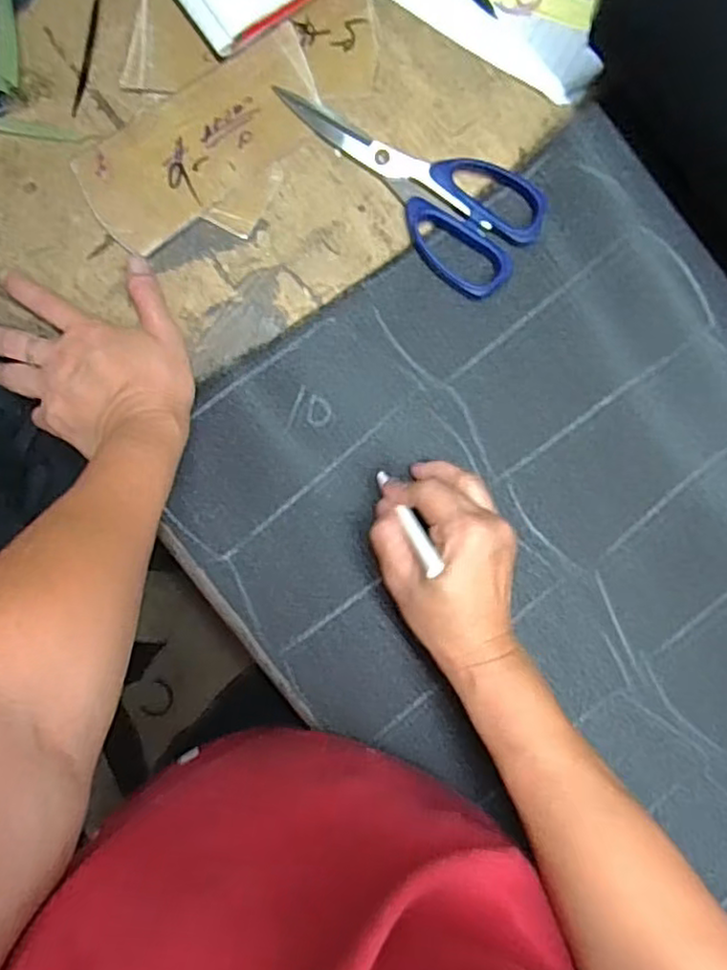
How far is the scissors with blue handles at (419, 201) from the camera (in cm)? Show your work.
Edge pixels: (274, 88), (511, 267)
Real size ≈ 19.0 cm
Apparent size = √((511 − 274)² + (267 − 88)²) = 297 px
Focal length ≈ 660 px
Distance = focal length × real size ÷ apparent size = 660 × 19.0 ÷ 297 = 42.2 cm
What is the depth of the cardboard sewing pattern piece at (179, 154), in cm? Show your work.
Edge pixels: (101, 226), (316, 88)
Real size ≈ 16.2 cm
Apparent size = √((316 − 101)² + (226 − 88)²) = 255 px
Distance = focal length × real size ÷ apparent size = 660 × 16.2 ÷ 255 = 41.9 cm
